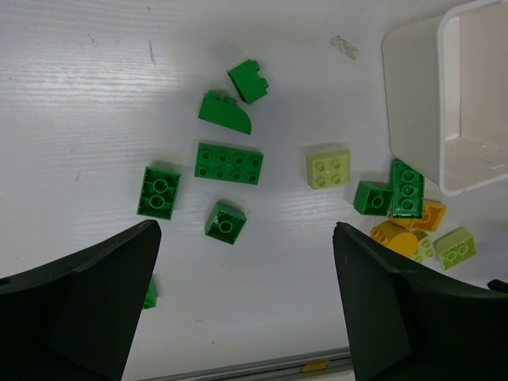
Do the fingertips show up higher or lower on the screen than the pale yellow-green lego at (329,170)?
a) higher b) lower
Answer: b
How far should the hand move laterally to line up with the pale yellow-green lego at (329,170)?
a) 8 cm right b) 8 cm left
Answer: a
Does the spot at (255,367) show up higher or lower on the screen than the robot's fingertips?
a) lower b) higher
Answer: a
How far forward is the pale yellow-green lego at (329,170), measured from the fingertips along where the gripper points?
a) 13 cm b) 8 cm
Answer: a
